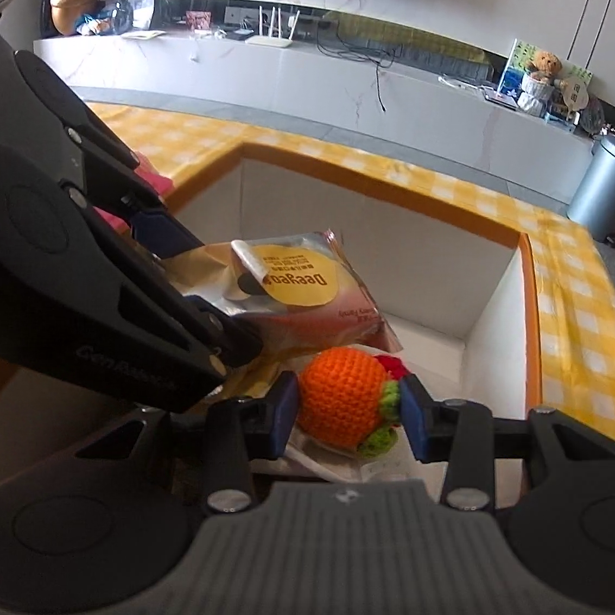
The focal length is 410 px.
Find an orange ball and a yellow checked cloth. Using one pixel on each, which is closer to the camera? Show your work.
Orange ball: at (342, 382), depth ≈ 13.1 cm
Yellow checked cloth: at (595, 372), depth ≈ 32.1 cm
Compare the depths: 13.1 < 32.1
Closer: orange ball
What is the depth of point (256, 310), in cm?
15.6
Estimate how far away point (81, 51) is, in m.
1.587
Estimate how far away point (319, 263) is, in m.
0.188
